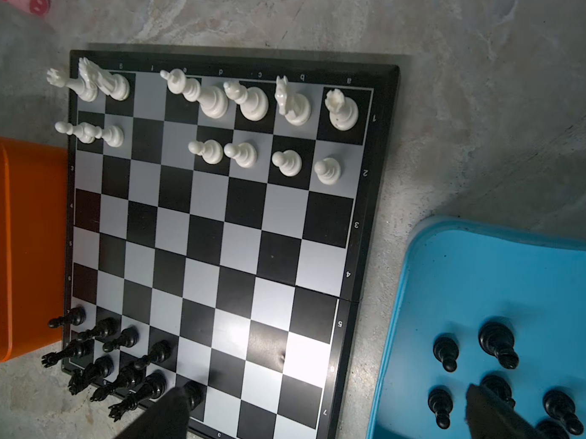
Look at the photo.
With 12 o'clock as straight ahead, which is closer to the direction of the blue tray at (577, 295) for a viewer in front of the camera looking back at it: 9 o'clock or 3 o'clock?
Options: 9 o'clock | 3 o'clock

9 o'clock

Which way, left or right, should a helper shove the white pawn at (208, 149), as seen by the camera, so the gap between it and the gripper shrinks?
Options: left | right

right

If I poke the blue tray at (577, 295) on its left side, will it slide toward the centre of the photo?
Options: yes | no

no

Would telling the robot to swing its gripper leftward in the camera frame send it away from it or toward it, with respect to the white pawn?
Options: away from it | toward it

toward it

